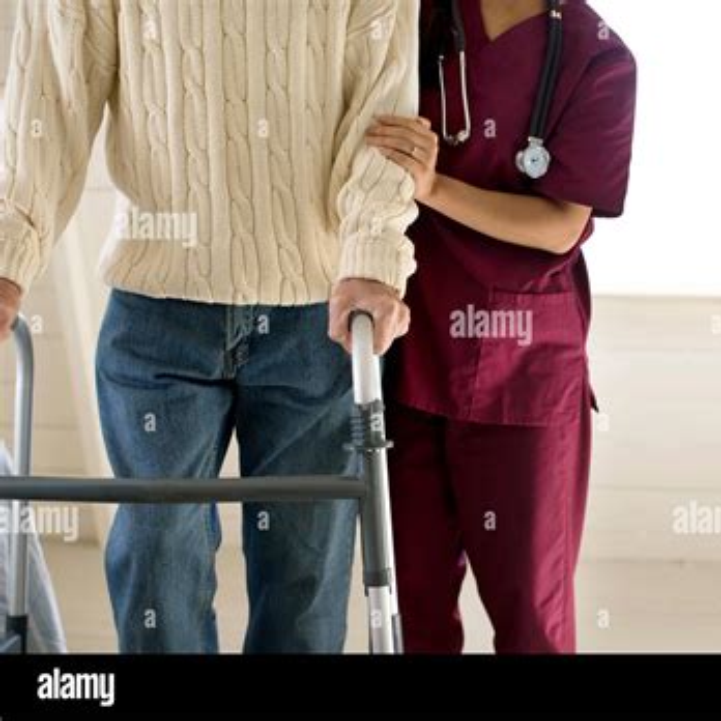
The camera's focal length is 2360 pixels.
From the viewpoint of this photo, the walker leg near <373, 492> is 3.19m away.
The range from the camera to the short sleeve near <595, 137> is 3.79m.
Seen from the camera, the blue jeans near <191, 436> lies at a depth of 3.51m.
